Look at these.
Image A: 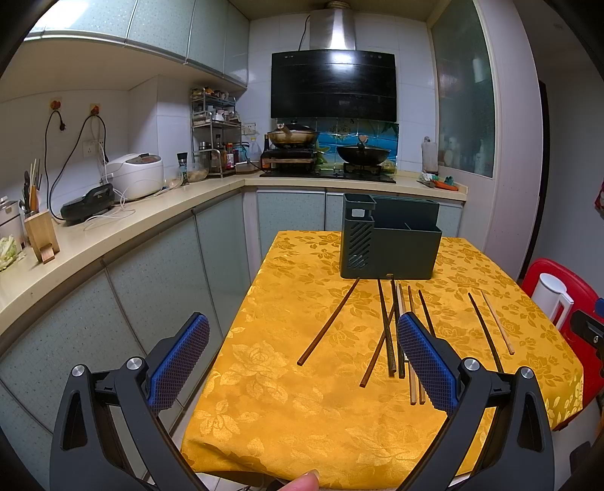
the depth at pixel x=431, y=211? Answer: About 434 millimetres
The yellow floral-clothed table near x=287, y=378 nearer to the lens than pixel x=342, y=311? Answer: Yes
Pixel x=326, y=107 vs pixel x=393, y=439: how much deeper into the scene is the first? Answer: About 1123 millimetres
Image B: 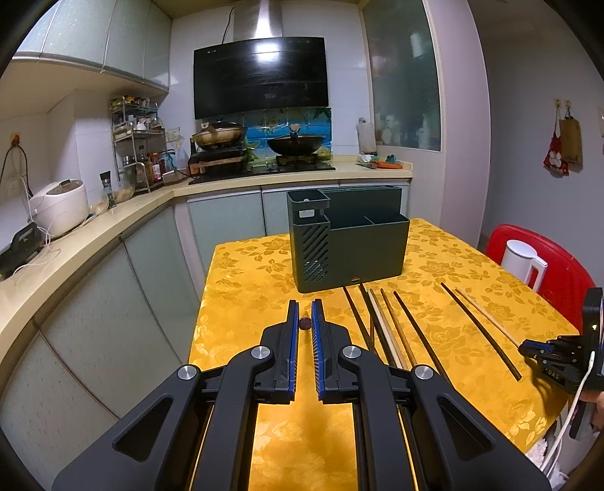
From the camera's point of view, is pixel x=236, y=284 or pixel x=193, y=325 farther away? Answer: Pixel x=193, y=325
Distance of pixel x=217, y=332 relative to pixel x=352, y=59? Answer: About 1755 millimetres
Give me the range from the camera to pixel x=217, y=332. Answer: About 317 millimetres
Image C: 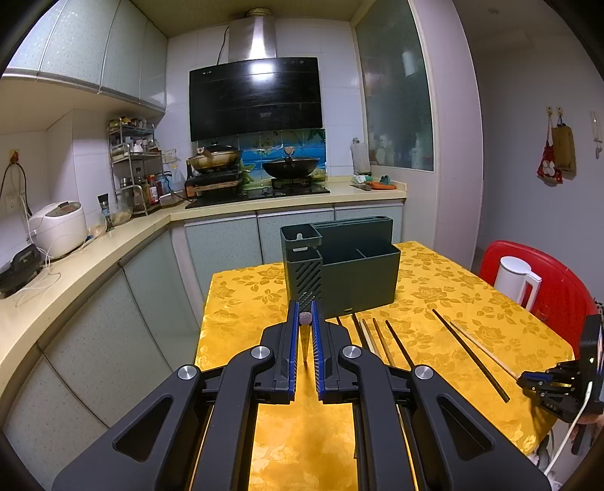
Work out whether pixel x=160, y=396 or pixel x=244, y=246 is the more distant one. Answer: Pixel x=244, y=246
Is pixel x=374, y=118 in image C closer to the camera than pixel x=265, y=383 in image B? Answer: No
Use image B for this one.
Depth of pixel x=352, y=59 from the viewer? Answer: About 1186 millimetres
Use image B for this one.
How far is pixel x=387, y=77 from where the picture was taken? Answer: About 1039 millimetres
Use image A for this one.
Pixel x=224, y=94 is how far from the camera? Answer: About 1266 millimetres
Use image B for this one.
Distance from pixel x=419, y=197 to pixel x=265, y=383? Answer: About 1144 millimetres
